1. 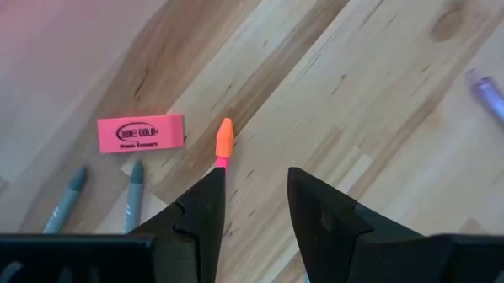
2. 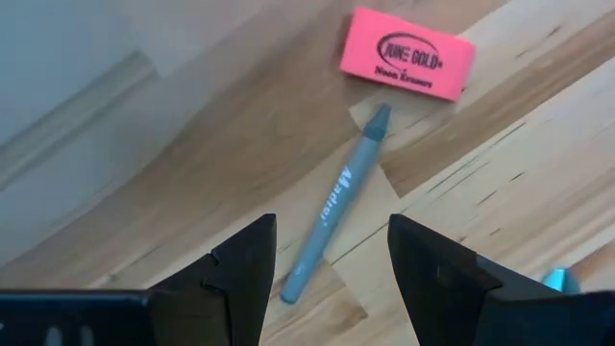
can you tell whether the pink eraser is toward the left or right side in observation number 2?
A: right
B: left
A
